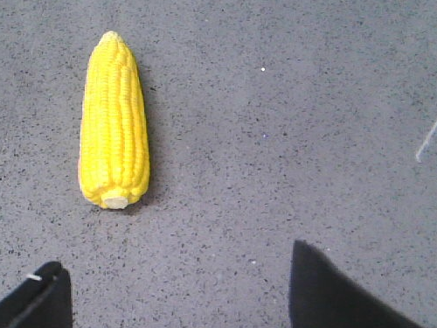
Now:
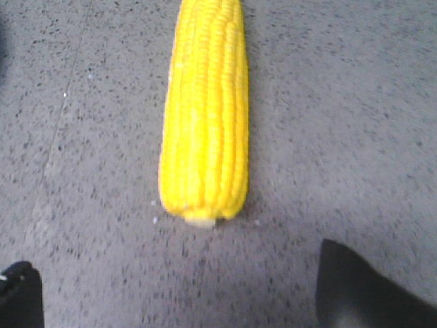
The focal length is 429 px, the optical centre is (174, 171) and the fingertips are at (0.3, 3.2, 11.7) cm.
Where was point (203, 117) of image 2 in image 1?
[107, 124]
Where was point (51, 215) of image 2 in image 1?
out of view
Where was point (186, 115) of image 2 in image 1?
[94, 125]
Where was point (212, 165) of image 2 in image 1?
[116, 153]
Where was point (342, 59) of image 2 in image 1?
[219, 88]
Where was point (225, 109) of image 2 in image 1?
[124, 117]
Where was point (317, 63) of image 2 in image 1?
[201, 94]
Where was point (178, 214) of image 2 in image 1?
[97, 200]
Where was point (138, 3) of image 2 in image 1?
[60, 73]
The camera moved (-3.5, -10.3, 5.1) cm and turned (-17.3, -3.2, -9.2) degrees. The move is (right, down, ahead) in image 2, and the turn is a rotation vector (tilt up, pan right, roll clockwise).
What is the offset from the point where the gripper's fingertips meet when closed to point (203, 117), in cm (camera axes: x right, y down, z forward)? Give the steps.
Same point in image 1: (107, 124)
Lens distortion: small
Without the rotation = (107, 124) rotated by (17.3, 3.2, 9.2) degrees = (147, -24)
Shift in y = -24 − 117 = -141 px
Pixels from centre = -24 − 171 = -195 px
Depth = (focal length × move down − pixels from centre × move ahead) ÷ shift = (429 × (-10.3) − (-195) × 5.1) ÷ (-141) = (-4418.7 − (-994.5)) ÷ (-141) = -3424.2 ÷ (-141) = 24.3 cm
Right of the camera = (x − centre x) × depth ÷ focal length = (203 − 174) × 24.3 ÷ 429 = 1.6 cm
Down from the camera = (y − centre y) × depth ÷ focal length = (117 − 171) × 24.3 ÷ 429 = -3.1 cm
From the fingertips = (right, down, depth) − fingertips = (1.6, -3.1, 24.3) − (0.3, 3.2, 11.7) = (1.3, -6.3, 12.6) cm
Between the fingers? no
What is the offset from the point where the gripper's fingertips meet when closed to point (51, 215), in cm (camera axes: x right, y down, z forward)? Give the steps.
Same point in image 1: out of view, so can't triangulate
Depth by eye ≈ 26.8 cm
Right of the camera = (x − centre x) × depth ÷ focal length = (51 − 174) × 26.8 ÷ 429 = -7.7 cm
Down from the camera = (y − centre y) × depth ÷ focal length = (215 − 171) × 26.8 ÷ 429 = 2.7 cm
From the fingertips = (right, down, depth) − fingertips = (-7.7, 2.7, 26.8) − (0.3, 3.2, 11.7) = (-8.0, -0.5, 15.1) cm
Between the fingers? no
